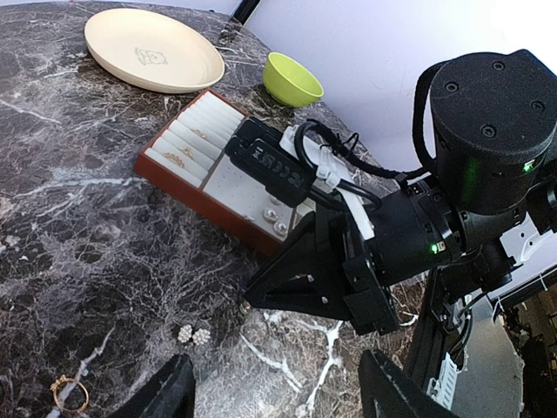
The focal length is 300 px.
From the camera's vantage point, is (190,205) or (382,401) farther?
(190,205)

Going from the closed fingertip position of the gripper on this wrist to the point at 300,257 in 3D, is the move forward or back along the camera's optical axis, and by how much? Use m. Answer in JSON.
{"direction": "forward", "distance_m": 0.086}

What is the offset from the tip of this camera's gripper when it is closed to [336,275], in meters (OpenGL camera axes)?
(0.037, 0.015, -0.082)

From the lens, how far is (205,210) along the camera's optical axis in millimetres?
255

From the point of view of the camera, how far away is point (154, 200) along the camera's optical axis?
239 mm

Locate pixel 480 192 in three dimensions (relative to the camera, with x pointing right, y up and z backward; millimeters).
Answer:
(93, 8, -110)

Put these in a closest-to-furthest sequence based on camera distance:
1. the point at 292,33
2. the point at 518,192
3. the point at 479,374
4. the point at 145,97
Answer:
the point at 518,192, the point at 145,97, the point at 479,374, the point at 292,33

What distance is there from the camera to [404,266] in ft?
0.539

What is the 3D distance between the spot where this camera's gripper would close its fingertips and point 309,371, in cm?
16.6

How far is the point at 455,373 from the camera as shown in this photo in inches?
13.78

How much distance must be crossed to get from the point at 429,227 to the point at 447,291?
1.207ft

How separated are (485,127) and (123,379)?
23.0 cm

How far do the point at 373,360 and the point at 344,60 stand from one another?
67.4cm

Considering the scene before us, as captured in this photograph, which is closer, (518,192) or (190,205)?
(518,192)

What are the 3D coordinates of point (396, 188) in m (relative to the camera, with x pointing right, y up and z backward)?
(0.255, 0.044, -0.571)

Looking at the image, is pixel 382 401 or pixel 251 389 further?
pixel 251 389

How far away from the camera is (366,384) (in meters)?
0.075

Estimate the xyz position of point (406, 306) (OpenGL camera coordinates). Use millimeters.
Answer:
(187, -132, -369)

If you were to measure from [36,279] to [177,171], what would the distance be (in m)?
0.141

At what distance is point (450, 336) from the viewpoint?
39.6cm

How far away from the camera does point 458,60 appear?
0.346 ft

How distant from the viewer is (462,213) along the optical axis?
0.149m

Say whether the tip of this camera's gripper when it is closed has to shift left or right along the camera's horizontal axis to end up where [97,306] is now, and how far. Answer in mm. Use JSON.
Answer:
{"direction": "left", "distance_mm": 117}

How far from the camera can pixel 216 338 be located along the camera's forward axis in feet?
0.673

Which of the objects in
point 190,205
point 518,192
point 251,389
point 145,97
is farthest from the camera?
point 145,97

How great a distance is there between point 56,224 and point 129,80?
18.5 centimetres

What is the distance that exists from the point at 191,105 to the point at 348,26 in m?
0.487
